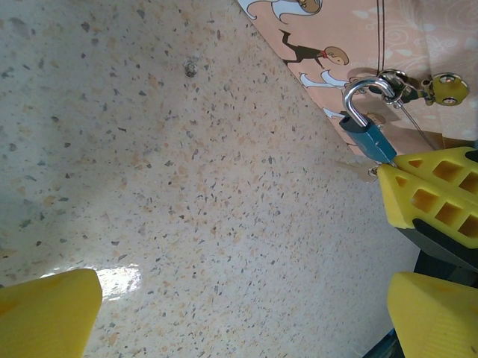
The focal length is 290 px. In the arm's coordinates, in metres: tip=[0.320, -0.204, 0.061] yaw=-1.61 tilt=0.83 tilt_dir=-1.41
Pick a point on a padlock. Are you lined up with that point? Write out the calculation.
Padlock: pixel (359, 127)
Going straight down, the gripper lands at: (158, 232)
Error right in the picture ~ 0.093 m
Error up in the picture ~ 0.040 m
Picture right, in the arm's axes = (cos(yaw), sin(yaw)) = (cos(-1.61), sin(-1.61)) = (-0.039, -0.999)
Picture up, in the arm's axes = (-sin(yaw), cos(yaw)) = (0.999, -0.039)
Move = error right * picture right + error up * picture up = 0.093 * (-0.039, -0.999) + 0.040 * (0.999, -0.039) = (0.036, -0.094) m
Target = tip + move = (0.320, -0.204) + (0.036, -0.094) = (0.356, -0.298) m
Length of the move = sqrt(0.036**2 + (-0.094)**2) = 0.101 m
Lined up (within 0.02 m)? 0.101 >= 0.02, so no
